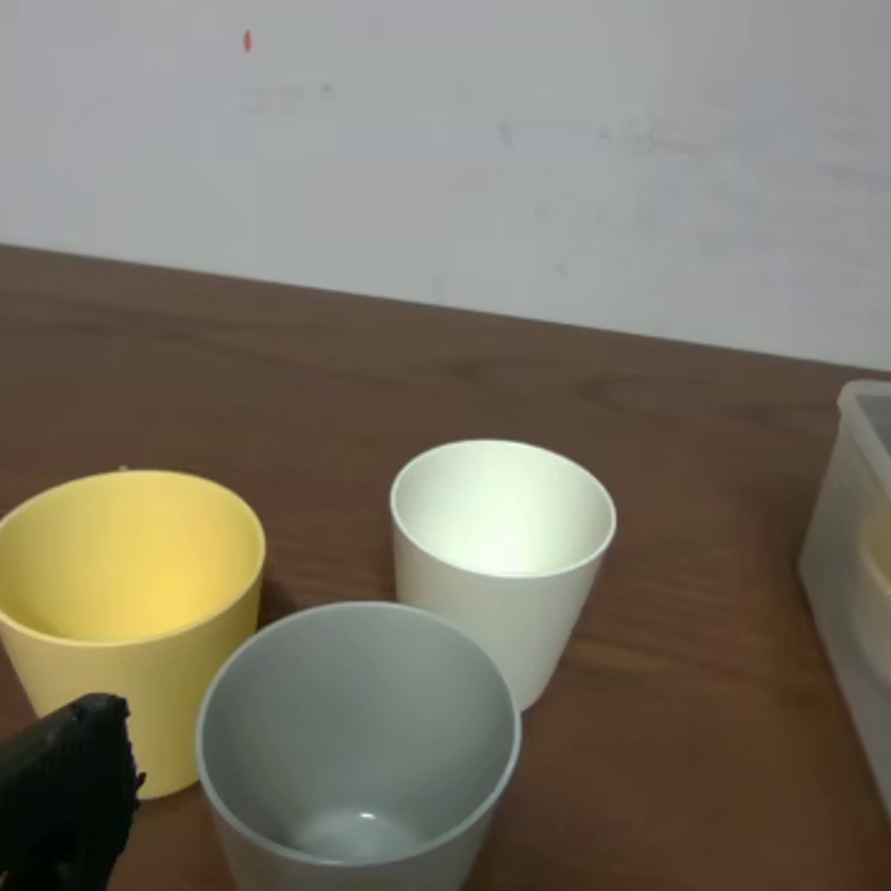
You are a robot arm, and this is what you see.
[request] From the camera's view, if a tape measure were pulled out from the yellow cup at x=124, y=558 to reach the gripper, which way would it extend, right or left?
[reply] right
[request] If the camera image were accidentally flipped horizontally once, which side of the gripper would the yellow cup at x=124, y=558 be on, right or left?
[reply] right
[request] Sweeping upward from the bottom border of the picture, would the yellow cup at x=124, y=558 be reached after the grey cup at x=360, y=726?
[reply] yes
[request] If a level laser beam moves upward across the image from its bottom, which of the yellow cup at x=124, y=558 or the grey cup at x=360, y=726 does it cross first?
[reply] the grey cup
